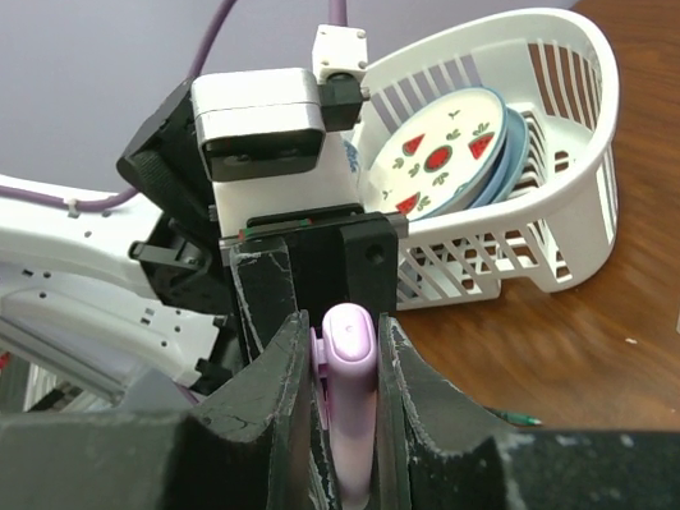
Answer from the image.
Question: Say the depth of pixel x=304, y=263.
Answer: Approx. 20.5 cm.

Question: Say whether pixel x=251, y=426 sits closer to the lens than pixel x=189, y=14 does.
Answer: Yes.

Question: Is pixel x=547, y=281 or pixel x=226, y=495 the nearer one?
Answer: Pixel x=226, y=495.

